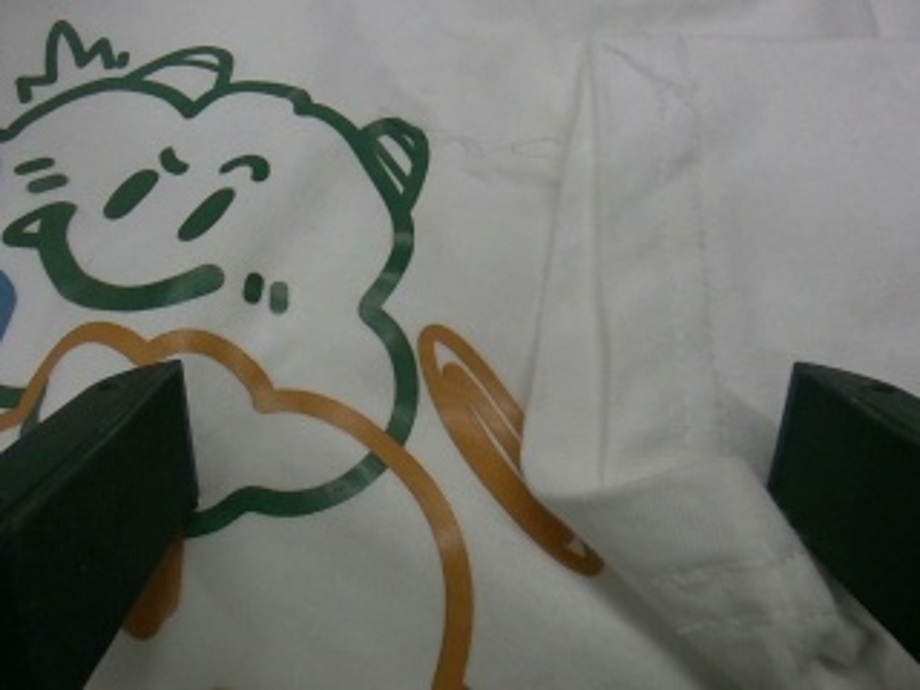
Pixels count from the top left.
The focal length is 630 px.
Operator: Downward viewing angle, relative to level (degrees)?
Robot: 63°
